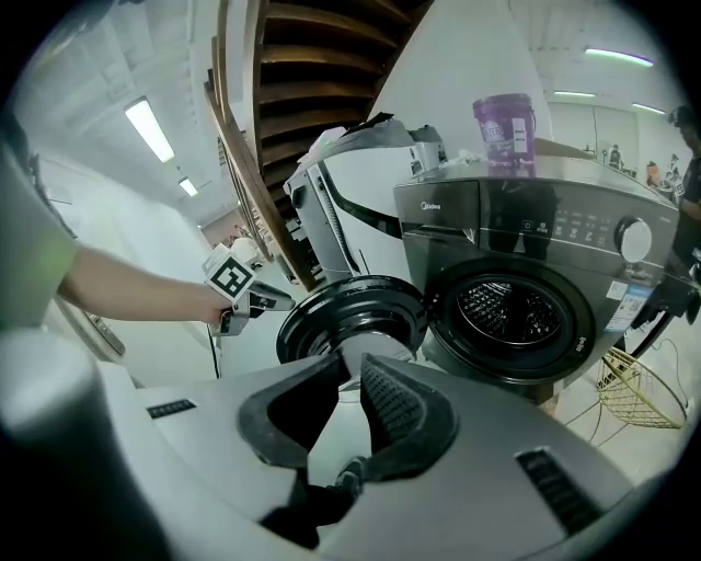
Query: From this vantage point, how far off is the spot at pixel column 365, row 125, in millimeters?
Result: 576 mm
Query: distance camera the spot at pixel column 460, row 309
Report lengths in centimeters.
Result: 53 cm
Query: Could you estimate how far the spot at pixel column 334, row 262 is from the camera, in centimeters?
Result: 95 cm
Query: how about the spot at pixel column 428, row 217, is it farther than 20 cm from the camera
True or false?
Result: true
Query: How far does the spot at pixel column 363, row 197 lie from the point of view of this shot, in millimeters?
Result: 619 mm
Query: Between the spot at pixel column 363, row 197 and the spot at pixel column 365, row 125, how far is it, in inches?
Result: 14 in
